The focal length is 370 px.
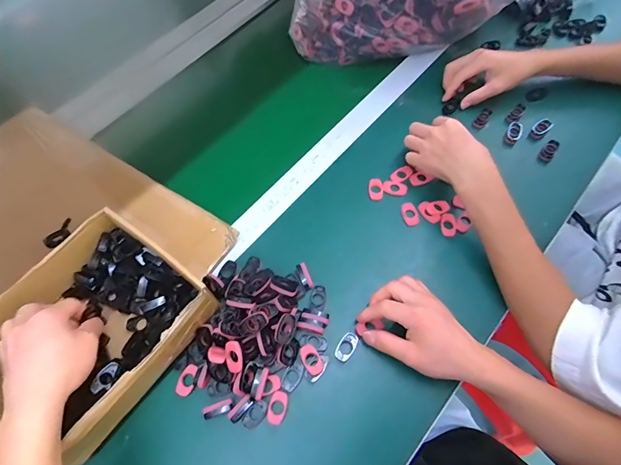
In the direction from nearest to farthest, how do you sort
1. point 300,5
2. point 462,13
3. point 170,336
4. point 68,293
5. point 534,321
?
point 170,336 → point 534,321 → point 68,293 → point 462,13 → point 300,5

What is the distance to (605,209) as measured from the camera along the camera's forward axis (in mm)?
664

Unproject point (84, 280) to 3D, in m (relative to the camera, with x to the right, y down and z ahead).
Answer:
(-0.271, 0.058, 0.446)

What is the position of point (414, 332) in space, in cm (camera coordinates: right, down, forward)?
(10.7, 10.2, 38.2)

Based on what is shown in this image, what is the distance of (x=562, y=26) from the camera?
2.097ft

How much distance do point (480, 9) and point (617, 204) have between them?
43.8 cm

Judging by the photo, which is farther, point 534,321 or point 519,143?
point 519,143

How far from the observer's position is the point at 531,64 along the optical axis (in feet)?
1.816

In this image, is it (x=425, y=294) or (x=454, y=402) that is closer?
(x=425, y=294)

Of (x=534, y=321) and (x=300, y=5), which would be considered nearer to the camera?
(x=534, y=321)

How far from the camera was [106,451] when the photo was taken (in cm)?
39.1

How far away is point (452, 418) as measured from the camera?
0.527 metres

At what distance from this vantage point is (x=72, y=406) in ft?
1.199

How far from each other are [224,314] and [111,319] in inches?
5.34

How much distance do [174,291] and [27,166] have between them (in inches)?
12.42

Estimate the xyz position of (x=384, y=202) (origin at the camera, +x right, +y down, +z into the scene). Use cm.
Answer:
(10.2, -4.1, 51.2)

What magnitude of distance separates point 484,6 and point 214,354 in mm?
566

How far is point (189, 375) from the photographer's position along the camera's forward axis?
42.1 cm

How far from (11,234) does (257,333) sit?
403 mm

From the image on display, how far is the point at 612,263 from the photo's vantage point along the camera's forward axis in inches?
21.45

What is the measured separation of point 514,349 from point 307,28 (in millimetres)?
601

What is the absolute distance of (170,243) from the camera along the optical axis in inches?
19.11

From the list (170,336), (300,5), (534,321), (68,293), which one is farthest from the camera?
(300,5)
